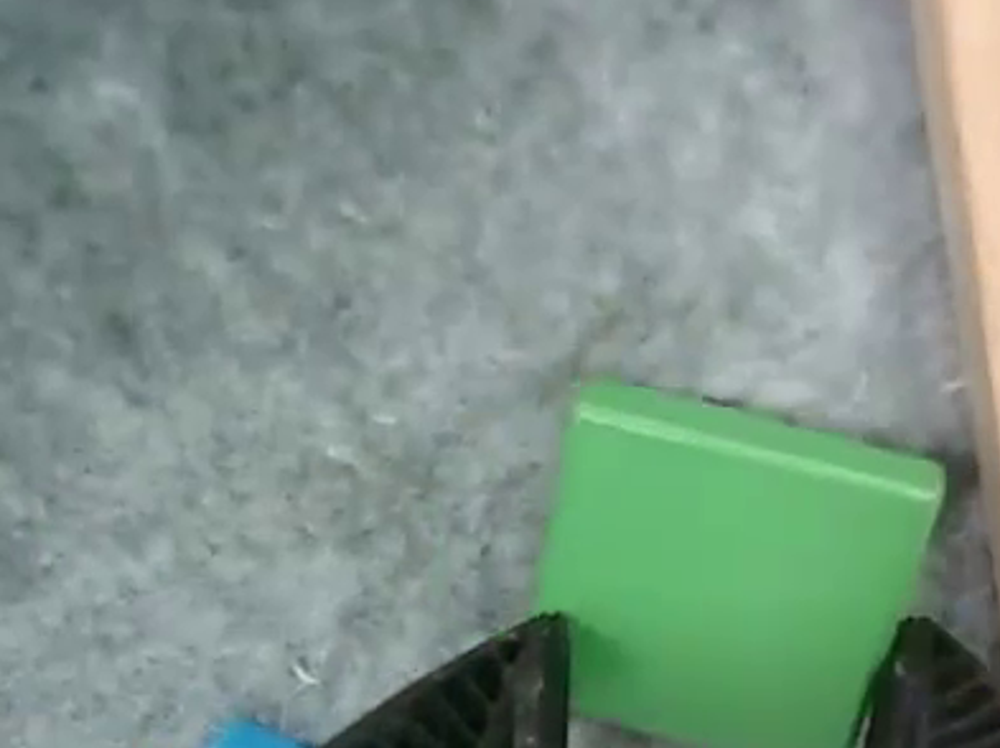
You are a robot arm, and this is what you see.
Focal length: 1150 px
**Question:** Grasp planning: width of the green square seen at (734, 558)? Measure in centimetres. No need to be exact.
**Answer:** Around 4 centimetres, I'd say.

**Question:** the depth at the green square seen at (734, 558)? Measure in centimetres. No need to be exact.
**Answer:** Its depth is about 12 centimetres.

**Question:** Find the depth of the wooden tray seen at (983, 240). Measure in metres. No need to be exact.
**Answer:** Looks like 0.11 metres.

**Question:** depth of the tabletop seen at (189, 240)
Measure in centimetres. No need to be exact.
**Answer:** 11 centimetres from the camera.

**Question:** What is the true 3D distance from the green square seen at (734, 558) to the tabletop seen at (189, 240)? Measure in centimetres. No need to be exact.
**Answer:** approx 6 centimetres

